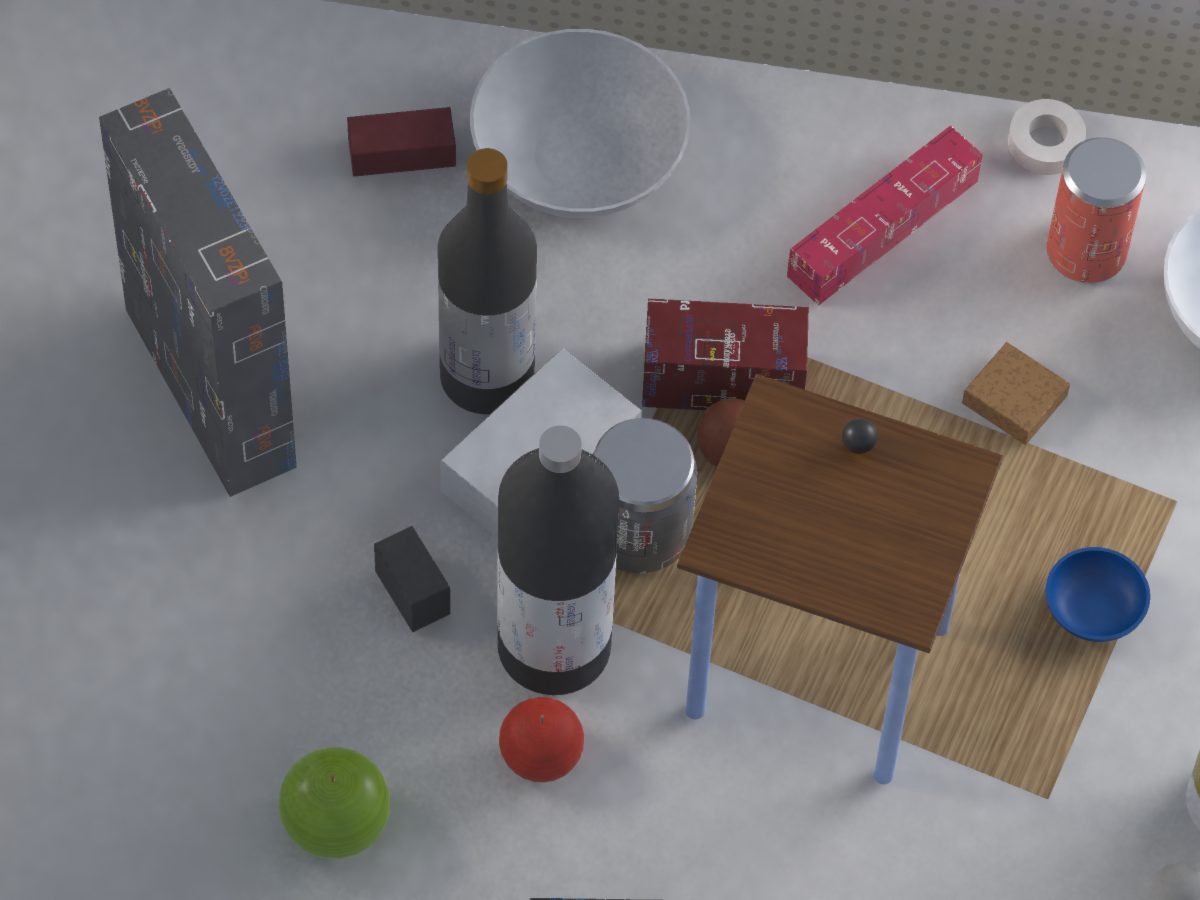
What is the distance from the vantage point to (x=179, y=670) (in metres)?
3.27

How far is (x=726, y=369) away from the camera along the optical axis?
333.9 cm

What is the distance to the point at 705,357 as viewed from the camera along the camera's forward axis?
10.955 ft

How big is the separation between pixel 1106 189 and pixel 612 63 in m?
0.43

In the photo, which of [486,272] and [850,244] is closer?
[486,272]

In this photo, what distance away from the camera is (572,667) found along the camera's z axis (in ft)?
10.60

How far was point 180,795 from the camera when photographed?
3.22 metres

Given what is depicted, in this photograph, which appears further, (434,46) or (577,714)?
(434,46)

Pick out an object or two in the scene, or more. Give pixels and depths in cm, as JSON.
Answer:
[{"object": "bottle", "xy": [556, 565], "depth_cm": 308.5}, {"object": "can", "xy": [1095, 209], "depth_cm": 336.7}]

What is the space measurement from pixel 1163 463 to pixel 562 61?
59.9 centimetres

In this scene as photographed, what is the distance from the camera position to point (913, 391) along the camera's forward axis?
3410mm

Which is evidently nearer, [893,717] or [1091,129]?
[893,717]

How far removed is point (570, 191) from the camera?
3.49 metres

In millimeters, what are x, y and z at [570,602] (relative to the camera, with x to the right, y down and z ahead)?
(-22, 112, 3137)

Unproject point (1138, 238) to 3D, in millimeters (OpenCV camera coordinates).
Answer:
(441, -173, 3488)

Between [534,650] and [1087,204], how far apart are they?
22.70 inches

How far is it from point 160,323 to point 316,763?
1.278 ft

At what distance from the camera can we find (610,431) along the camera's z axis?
3.26 metres
